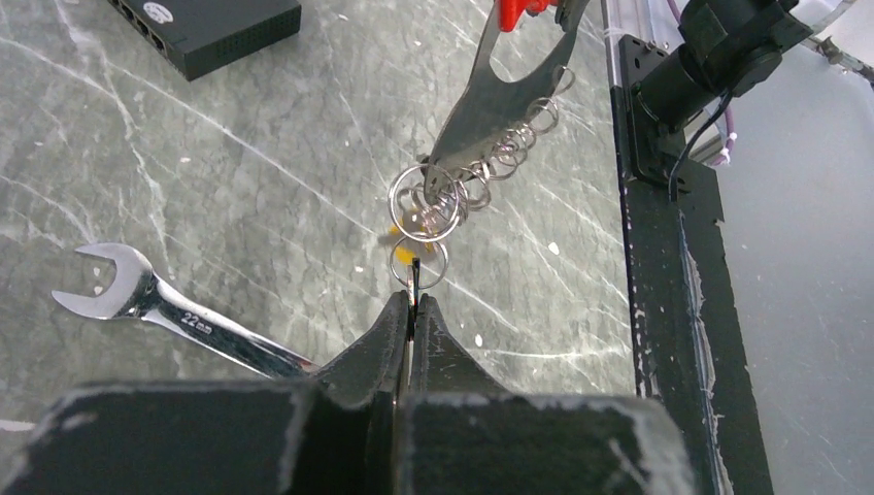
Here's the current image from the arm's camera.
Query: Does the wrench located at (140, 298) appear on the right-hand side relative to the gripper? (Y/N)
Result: N
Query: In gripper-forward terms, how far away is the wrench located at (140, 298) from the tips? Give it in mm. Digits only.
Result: 49
